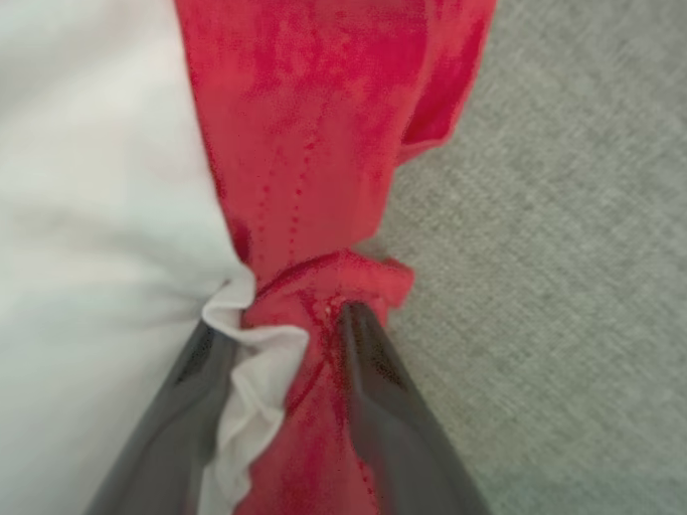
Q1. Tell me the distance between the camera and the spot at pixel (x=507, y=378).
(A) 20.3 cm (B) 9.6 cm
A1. B

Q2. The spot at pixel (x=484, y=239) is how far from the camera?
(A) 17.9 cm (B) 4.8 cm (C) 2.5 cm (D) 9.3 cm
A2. D

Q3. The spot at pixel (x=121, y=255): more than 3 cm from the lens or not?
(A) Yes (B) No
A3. A

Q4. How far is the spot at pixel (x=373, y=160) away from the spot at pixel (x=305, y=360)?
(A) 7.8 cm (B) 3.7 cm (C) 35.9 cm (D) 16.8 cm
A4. B

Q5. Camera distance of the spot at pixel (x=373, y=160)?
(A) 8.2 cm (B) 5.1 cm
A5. A

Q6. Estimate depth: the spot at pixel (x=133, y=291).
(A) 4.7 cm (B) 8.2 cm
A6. B

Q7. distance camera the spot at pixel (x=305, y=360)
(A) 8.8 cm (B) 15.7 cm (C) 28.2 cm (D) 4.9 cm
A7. A

